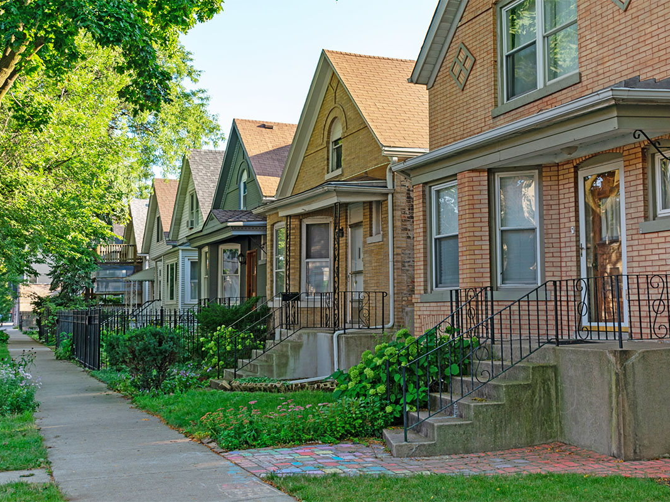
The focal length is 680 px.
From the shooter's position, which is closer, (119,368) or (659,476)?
(659,476)

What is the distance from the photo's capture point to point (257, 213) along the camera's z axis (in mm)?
18684

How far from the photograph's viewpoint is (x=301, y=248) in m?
17.0

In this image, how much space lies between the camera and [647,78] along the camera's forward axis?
8.35 m

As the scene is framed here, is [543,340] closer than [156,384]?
Yes

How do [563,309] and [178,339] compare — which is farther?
[178,339]

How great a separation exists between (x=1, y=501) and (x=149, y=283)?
1440 inches

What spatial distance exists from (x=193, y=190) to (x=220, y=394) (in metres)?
18.7

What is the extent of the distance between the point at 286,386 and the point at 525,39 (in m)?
7.14

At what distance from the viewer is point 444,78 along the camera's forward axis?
11943 millimetres

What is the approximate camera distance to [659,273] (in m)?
8.13

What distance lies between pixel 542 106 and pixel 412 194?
4.25 m

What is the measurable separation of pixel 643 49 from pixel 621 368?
4.03 meters

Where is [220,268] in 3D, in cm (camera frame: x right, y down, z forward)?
(-400, 63, 2381)

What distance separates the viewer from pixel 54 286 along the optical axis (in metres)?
37.8

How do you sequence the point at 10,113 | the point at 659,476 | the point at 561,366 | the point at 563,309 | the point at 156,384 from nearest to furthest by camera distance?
the point at 659,476 → the point at 561,366 → the point at 563,309 → the point at 156,384 → the point at 10,113

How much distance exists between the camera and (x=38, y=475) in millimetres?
6508

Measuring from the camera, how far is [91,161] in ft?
75.5

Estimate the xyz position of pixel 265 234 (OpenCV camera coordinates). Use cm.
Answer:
(-204, -49, 2011)

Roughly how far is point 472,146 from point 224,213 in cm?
1269

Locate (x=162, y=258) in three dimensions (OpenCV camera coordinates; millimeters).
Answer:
(-8459, 385, 33259)

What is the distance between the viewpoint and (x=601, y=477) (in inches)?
246

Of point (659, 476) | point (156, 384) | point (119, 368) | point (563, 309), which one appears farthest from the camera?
point (119, 368)
